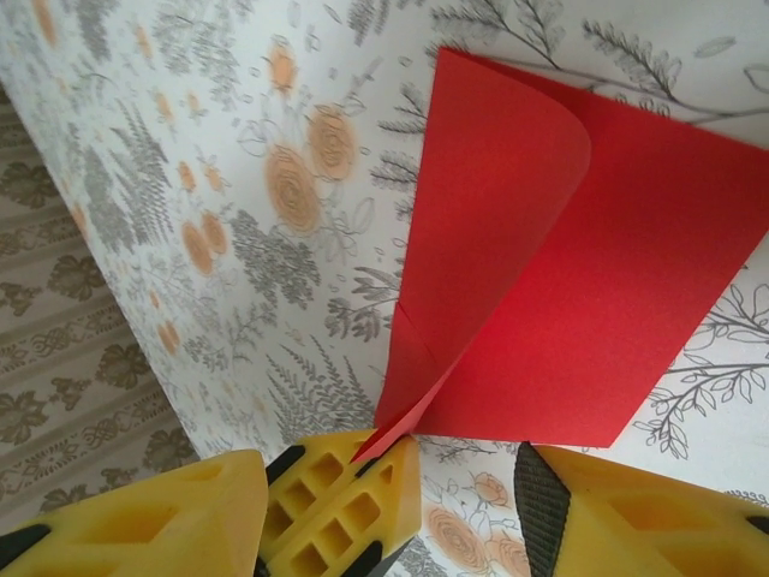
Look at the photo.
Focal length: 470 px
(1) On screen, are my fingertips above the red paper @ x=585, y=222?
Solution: No.
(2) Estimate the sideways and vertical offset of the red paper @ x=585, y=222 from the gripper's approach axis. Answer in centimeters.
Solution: Right by 5.1 centimeters, up by 3.5 centimeters.
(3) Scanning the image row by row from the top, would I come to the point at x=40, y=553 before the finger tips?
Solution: No.
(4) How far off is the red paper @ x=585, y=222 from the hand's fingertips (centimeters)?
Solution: Roughly 7.9 centimeters.
